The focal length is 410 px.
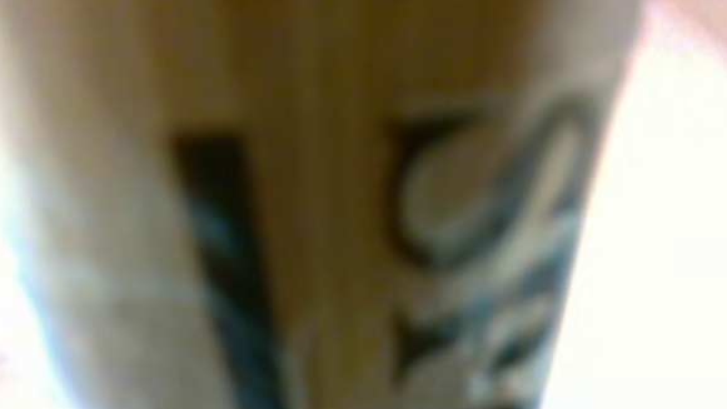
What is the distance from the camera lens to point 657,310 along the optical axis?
0.401 meters

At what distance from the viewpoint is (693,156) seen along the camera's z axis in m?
0.452

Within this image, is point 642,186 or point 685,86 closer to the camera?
point 642,186

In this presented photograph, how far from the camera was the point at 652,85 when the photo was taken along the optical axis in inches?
19.20

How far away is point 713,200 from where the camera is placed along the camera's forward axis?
43.4 cm

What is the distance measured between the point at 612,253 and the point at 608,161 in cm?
10.5

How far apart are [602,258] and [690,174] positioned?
0.139 meters

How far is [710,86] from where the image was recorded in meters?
0.480

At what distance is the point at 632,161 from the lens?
1.497ft

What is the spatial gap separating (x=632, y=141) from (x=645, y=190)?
60mm

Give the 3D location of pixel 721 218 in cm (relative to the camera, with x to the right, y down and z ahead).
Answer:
(36.7, 1.4, 42.7)

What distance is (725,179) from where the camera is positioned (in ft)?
1.445

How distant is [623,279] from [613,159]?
13.5 centimetres

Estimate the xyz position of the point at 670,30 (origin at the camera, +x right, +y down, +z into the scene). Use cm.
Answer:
(38.1, -21.7, 51.2)

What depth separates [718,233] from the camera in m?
0.422

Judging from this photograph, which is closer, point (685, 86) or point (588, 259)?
point (588, 259)

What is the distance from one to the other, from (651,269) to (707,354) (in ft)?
0.278

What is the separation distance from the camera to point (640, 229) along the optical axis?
0.430m

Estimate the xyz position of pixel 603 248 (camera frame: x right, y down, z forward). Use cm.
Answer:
(24.9, 4.5, 42.8)

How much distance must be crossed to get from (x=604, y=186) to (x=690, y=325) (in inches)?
6.02
